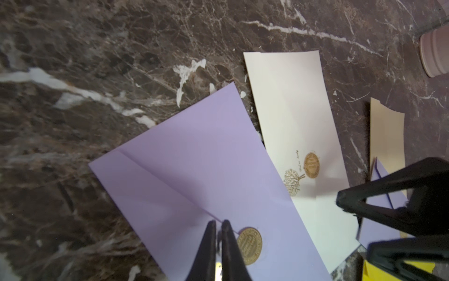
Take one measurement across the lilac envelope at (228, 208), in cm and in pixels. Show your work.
Real size: about 11.5 cm
Edges: (147, 249), (282, 181)
Size in the image = sqrt((282 - 147)^2 + (249 - 181)^2) = 151 px
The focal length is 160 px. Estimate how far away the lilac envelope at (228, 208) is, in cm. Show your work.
Depth = focal length * real size / size in the image = 160 * 11.5 / 151 = 12.2 cm
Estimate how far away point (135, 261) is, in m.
0.094
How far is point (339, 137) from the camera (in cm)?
19.0
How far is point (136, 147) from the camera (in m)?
0.099
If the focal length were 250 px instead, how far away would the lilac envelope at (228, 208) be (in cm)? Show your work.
Depth = focal length * real size / size in the image = 250 * 11.5 / 151 = 19.0 cm
